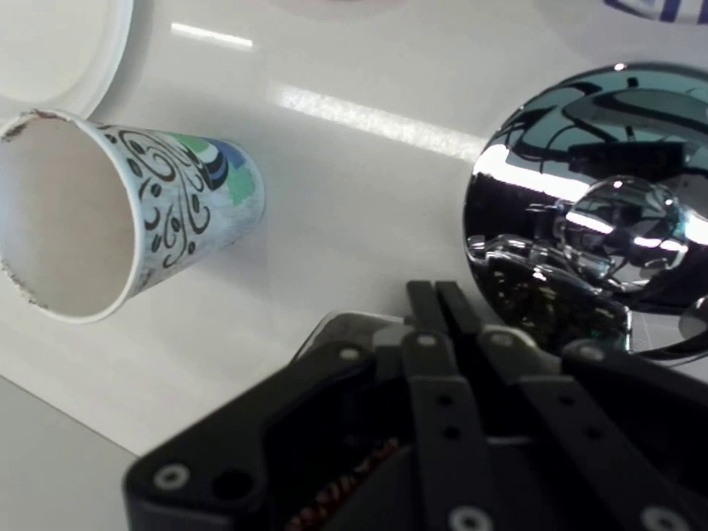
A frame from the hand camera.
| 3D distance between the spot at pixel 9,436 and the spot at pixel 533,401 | 39.8 cm |
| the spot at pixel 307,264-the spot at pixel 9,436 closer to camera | the spot at pixel 307,264 |
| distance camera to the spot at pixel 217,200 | 24.9 cm |
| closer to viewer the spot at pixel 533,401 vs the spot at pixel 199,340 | the spot at pixel 533,401 |
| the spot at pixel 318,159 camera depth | 28.7 cm |
